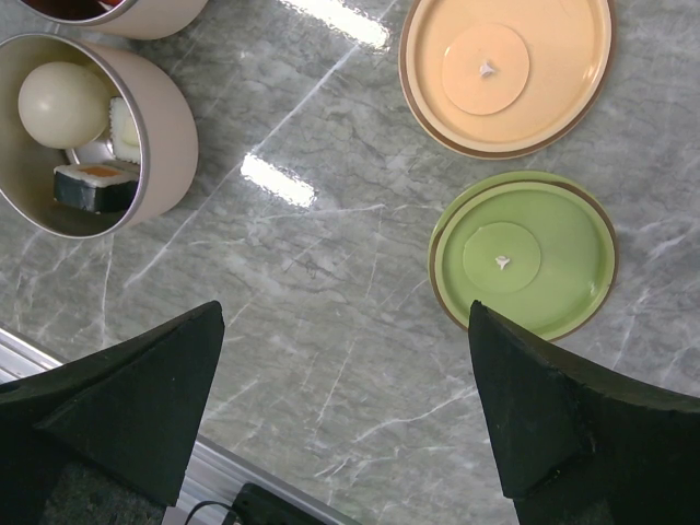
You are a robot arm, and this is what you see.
To be in line with the green lid, the fingertips should slide 10.8 centimeters right.
The green lid sits 26.3 centimeters from the camera.
